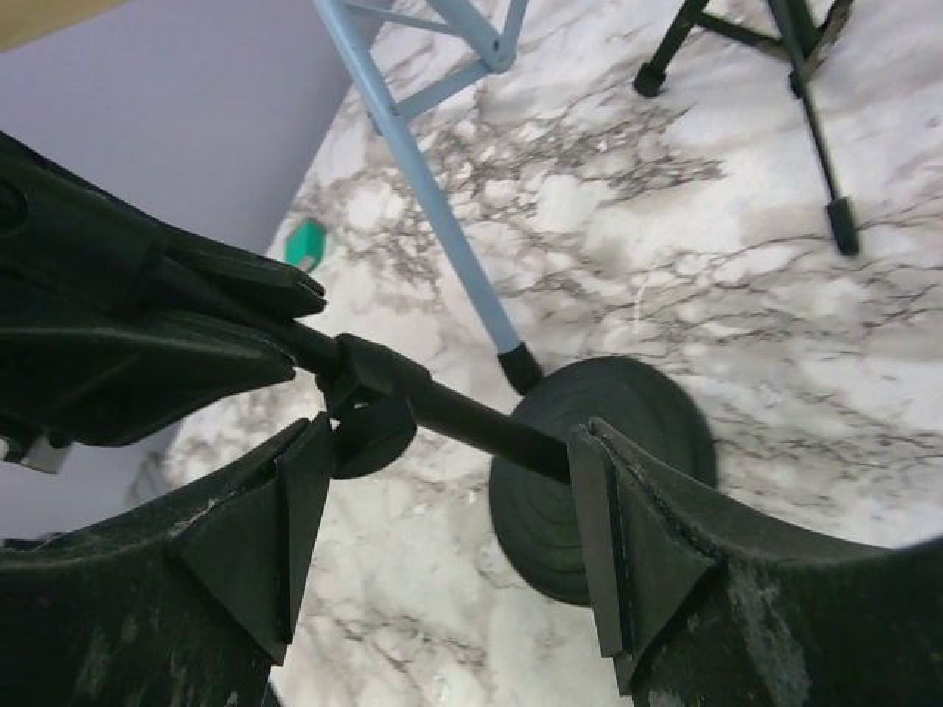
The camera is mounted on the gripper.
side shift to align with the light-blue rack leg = right: 2.0 cm
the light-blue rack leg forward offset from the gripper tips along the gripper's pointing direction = 30.6 cm
